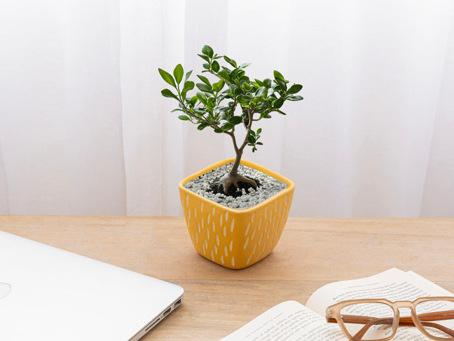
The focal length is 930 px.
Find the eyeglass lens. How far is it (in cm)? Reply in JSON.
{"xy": [368, 321], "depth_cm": 91.2}
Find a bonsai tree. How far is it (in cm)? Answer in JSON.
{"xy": [228, 104], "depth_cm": 98.9}
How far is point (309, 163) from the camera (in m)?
1.383
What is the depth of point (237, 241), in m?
1.008
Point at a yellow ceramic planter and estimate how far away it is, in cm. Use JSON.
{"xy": [235, 224], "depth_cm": 99.3}
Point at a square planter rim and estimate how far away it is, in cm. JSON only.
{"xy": [247, 165], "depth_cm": 110.0}
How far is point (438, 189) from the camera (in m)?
1.414
